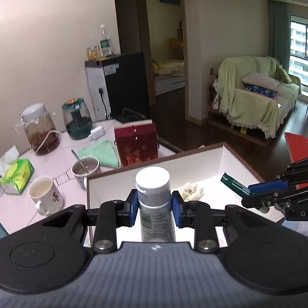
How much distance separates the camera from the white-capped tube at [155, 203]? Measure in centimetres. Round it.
13 centimetres

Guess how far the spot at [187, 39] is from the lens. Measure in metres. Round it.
1.73 metres

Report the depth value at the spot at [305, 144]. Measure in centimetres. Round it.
70 centimetres

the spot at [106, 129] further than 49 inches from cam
no

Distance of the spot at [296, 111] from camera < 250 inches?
yes

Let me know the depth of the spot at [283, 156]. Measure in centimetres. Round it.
159 centimetres

